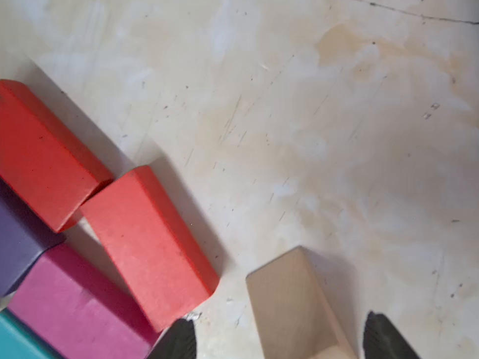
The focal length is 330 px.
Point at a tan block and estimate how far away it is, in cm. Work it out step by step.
Location: (300, 323)
Opposite edges: (260, 340), (330, 307)
Apparent size = sqrt((330 - 260)^2 + (340 - 307)^2) = 77 px
True size ≈ 3.1 cm
Distance = focal length * true size / apparent size = 330 * 3.1 / 77 = 13.3 cm
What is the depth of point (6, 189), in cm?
14.7
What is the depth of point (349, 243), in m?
0.15
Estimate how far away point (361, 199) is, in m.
0.15
